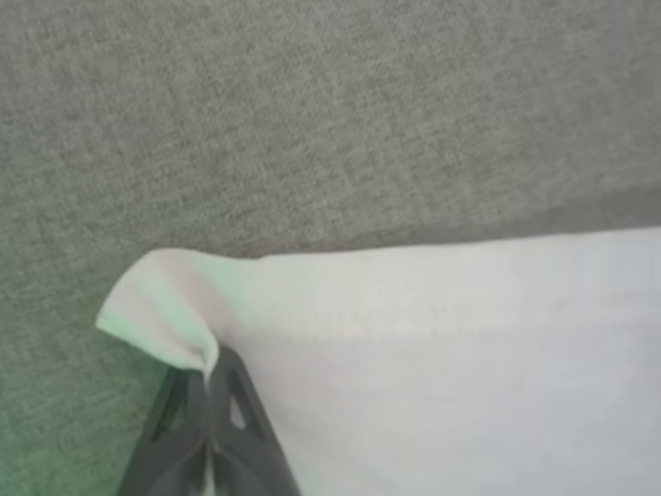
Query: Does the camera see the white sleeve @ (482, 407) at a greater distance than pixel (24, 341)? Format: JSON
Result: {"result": true}
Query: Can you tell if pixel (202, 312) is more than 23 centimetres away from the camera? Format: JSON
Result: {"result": false}
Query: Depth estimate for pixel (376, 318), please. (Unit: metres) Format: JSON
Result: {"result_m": 0.108}
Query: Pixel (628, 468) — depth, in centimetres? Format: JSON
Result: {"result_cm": 12.4}
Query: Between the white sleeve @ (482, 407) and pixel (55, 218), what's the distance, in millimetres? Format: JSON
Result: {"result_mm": 99}
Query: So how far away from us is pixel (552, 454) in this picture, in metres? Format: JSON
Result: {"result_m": 0.119}
